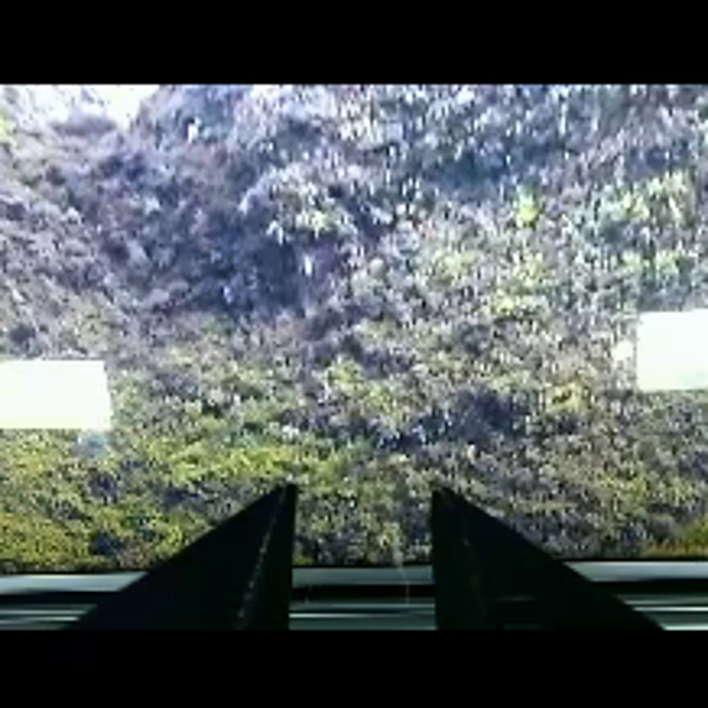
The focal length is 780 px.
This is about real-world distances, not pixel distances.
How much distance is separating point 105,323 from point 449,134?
0.201m

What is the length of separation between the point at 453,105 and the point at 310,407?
6.60 inches

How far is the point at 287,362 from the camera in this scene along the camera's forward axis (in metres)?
0.407

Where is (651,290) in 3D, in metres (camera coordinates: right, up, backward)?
(0.142, 0.030, -0.375)

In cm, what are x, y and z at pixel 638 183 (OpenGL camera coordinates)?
(12.9, 7.8, -35.8)

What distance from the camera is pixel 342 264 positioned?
0.385 m

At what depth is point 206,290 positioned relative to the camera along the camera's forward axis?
39.8cm

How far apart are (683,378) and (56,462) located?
344 millimetres

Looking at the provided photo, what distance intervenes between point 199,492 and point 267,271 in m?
0.138

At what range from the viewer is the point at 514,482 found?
42.0 centimetres

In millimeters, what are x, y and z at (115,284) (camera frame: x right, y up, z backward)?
(-124, 36, -403)

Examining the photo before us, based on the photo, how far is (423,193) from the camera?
369 millimetres

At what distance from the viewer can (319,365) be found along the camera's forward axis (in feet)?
1.332

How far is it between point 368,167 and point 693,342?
0.587ft

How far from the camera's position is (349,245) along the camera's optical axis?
15.03 inches

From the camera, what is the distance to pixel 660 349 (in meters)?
0.385

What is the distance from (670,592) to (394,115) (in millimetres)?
299

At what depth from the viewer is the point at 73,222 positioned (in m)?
0.394
